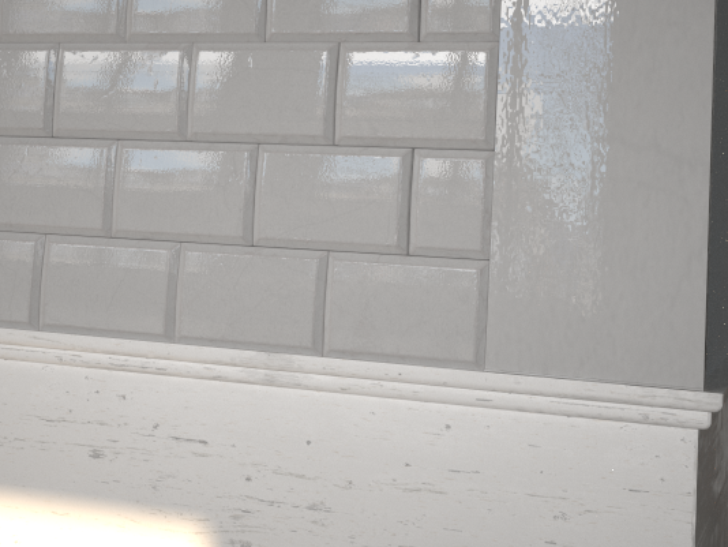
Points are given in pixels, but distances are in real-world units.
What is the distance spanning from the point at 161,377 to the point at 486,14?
584mm

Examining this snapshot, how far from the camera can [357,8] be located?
4.46 feet

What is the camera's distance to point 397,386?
4.48ft

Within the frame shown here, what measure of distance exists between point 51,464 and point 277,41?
1.95ft

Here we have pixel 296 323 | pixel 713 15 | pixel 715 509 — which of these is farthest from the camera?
pixel 715 509

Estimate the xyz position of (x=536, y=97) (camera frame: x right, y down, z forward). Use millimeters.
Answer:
(187, -190, 1289)

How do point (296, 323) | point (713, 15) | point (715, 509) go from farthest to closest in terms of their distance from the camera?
point (715, 509)
point (296, 323)
point (713, 15)

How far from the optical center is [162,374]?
148 cm

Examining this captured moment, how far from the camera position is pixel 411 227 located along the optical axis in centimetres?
135

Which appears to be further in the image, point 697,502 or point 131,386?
point 131,386

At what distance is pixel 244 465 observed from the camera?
1.45 metres

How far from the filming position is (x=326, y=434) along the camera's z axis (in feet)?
4.63

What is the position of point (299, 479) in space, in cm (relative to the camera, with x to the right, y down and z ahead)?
(-7, 23, 142)

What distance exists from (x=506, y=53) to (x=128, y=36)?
19.0 inches

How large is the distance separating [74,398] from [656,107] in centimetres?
79

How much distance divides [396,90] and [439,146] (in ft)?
0.27

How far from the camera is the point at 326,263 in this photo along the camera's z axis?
1387 mm

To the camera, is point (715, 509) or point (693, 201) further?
point (715, 509)

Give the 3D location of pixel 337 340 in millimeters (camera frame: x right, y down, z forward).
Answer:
(-29, 74, 1378)

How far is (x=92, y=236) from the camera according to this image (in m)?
1.52

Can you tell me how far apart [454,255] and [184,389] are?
377 millimetres

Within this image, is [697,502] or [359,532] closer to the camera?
[697,502]

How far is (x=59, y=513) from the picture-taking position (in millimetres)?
1542
